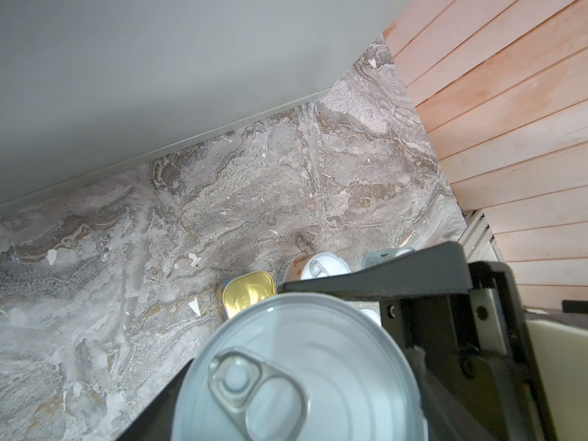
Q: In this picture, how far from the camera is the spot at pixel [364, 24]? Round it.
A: Around 25 cm.
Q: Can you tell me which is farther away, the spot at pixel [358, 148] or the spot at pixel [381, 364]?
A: The spot at pixel [358, 148] is further away.
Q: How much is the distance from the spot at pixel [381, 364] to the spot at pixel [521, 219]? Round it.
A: My estimate is 67 cm.
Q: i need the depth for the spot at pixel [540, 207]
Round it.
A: About 51 cm from the camera.
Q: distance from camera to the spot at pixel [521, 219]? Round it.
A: 54 cm, roughly.
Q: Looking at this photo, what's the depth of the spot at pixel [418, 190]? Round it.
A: Somewhere near 49 cm.
